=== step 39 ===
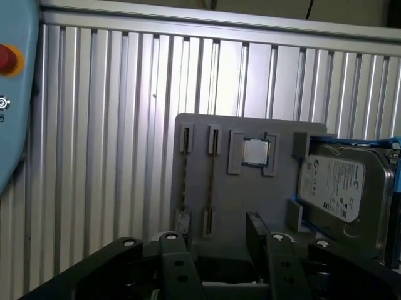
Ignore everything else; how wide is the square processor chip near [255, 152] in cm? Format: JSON {"answer_cm": 3.2}
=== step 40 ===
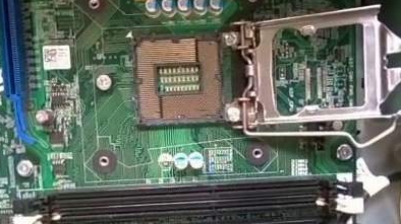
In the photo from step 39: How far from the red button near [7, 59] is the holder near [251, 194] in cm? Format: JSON {"answer_cm": 33.0}
